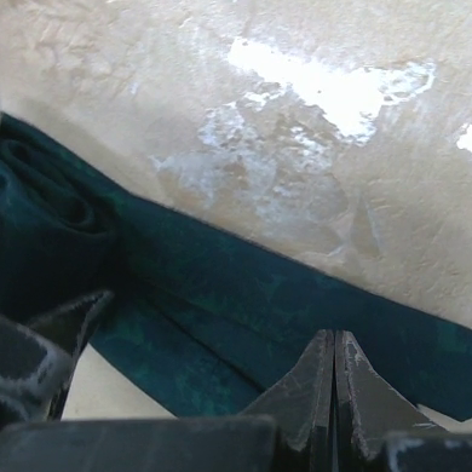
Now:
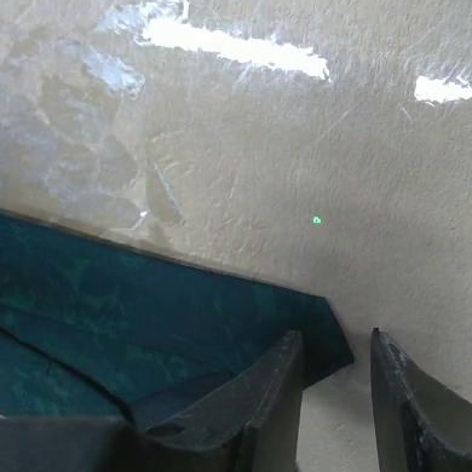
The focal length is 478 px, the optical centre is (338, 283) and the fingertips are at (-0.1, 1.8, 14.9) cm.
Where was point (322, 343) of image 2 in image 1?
out of view
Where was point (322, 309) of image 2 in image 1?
out of view
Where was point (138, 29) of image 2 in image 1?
[381, 90]
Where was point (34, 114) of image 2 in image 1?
[262, 143]
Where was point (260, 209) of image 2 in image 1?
[458, 258]
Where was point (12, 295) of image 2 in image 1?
[206, 298]
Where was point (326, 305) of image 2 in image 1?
out of view
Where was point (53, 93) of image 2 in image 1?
[285, 129]
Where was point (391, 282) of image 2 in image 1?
out of view
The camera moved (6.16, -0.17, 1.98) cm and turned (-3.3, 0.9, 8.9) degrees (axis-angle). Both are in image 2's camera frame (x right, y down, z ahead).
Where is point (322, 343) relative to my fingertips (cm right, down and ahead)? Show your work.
Same point in image 1: out of view, so can't triangulate
Depth ≈ 15.6 cm
Right of the camera = (x - centre x) * depth / focal length = (322 - 338) * 15.6 / 478 = -0.5 cm
Down from the camera = (y - centre y) * depth / focal length = (343 - 283) * 15.6 / 478 = 2.0 cm
Offset = (right, down, depth) - fingertips = (-0.5, 2.0, 15.6) - (-0.1, 1.8, 14.9) = (-0.4, 0.2, 0.7) cm
Between the fingers? yes
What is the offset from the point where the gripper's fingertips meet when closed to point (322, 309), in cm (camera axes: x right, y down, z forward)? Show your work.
Same point in image 1: out of view, so can't triangulate
Depth ≈ 15.3 cm
Right of the camera = (x - centre x) * depth / focal length = (322 - 338) * 15.3 / 478 = -0.5 cm
Down from the camera = (y - centre y) * depth / focal length = (309 - 283) * 15.3 / 478 = 0.8 cm
Offset = (right, down, depth) - fingertips = (-0.5, 0.8, 15.3) - (-0.1, 1.8, 14.9) = (-0.4, -1.0, 0.4) cm
Between the fingers? maybe
